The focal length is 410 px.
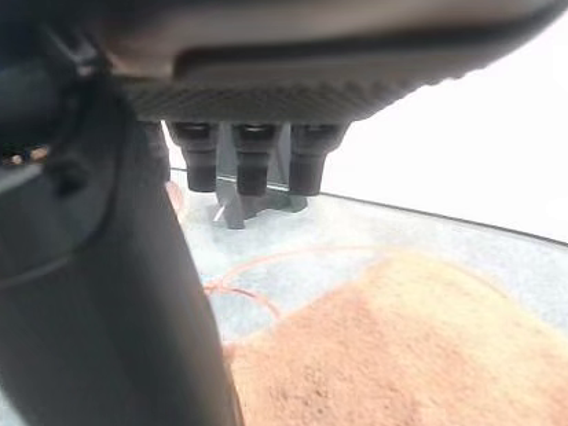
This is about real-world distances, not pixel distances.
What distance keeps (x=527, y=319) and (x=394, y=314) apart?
6.5cm

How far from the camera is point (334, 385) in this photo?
0.220 meters

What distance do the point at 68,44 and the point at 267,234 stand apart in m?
0.316

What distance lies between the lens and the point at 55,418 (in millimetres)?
55

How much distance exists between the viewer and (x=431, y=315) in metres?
0.249

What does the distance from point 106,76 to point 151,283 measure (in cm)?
2.9

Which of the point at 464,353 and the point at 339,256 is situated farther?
the point at 339,256

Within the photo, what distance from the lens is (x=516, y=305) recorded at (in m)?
0.248

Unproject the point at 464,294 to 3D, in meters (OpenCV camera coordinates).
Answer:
(0.103, 0.048, 0.259)

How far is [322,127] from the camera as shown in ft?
0.400

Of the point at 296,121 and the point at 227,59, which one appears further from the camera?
the point at 296,121

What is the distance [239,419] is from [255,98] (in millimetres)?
63

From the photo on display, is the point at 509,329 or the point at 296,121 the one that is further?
the point at 509,329

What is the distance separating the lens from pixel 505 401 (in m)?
0.201

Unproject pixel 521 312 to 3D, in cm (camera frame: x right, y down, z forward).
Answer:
(12.5, 5.4, 24.3)

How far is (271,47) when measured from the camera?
0.057m

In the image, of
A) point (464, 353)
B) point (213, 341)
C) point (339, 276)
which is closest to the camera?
point (213, 341)

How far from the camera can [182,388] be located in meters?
0.063

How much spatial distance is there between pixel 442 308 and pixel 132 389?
22.5 cm

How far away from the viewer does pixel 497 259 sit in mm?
301

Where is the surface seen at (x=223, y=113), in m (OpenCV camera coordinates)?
(-0.012, -0.020, 0.080)

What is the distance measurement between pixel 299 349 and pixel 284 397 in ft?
0.104

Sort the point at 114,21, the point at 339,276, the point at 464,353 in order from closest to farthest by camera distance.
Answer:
the point at 114,21 < the point at 464,353 < the point at 339,276
